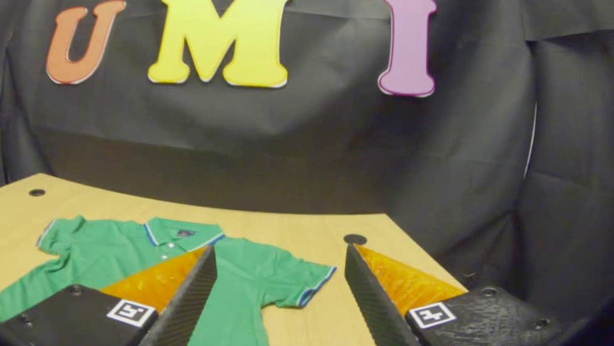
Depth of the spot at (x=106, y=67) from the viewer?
50cm.
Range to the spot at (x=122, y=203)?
57cm.
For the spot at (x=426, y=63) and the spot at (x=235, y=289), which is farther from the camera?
The spot at (x=426, y=63).
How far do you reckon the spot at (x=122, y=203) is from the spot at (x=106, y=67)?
42cm.
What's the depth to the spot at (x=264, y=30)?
52cm.
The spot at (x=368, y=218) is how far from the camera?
70cm.
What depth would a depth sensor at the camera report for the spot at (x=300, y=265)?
47cm.
